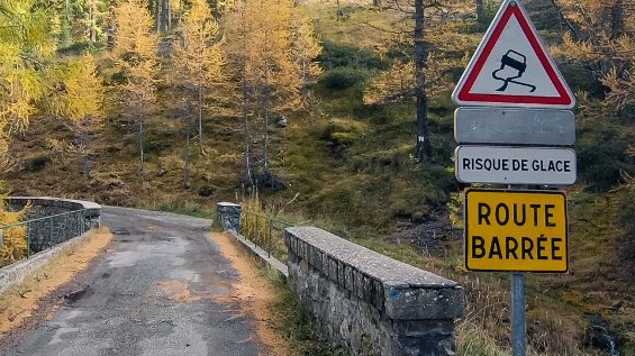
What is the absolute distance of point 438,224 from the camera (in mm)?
20522

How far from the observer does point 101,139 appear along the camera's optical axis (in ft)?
113

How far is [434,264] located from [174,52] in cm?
2214

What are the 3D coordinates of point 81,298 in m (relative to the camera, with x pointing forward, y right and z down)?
(9.71, -3.63, 1.83)

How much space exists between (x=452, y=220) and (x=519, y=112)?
1265 centimetres

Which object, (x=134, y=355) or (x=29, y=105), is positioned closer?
(x=134, y=355)

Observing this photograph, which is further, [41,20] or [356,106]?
[356,106]

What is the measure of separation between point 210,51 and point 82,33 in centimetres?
2329

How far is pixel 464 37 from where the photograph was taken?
2250cm

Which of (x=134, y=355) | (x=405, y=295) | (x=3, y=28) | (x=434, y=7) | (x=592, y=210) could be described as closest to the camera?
(x=405, y=295)

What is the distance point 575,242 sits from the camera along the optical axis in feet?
58.7

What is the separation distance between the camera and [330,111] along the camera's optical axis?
3222 cm

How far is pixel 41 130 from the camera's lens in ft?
117

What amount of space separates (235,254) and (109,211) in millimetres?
13077

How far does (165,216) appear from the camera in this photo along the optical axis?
26028 mm

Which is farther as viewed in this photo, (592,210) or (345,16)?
(345,16)

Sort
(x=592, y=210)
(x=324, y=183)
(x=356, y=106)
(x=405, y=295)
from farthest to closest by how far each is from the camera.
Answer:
1. (x=356, y=106)
2. (x=324, y=183)
3. (x=592, y=210)
4. (x=405, y=295)

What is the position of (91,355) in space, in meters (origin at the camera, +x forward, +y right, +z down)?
(6.49, -2.30, 1.79)

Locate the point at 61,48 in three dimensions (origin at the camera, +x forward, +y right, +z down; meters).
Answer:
(44.37, -18.60, -9.34)

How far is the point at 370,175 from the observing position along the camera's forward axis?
24.9 m

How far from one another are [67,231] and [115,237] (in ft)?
6.69

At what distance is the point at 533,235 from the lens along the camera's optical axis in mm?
4352

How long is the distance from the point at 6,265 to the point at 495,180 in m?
9.31
